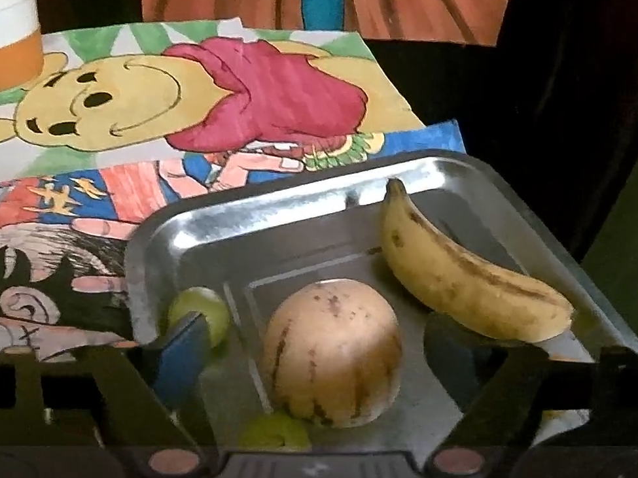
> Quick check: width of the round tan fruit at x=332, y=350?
47 mm.
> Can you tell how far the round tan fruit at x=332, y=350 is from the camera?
151 mm.
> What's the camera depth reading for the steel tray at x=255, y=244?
244 mm.
